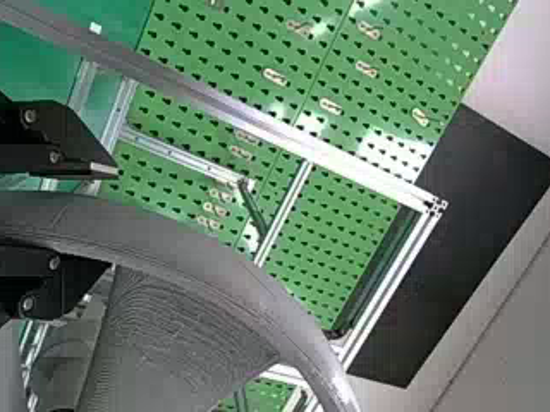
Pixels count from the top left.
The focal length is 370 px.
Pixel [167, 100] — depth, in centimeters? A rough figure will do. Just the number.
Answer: 107
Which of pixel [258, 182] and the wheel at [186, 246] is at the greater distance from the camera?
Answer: pixel [258, 182]
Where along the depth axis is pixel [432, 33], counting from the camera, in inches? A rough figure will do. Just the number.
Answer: 46
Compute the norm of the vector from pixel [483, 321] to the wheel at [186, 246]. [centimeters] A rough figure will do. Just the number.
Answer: 198
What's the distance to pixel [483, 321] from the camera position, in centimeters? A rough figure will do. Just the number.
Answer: 175
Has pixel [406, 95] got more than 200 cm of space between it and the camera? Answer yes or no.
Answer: No.
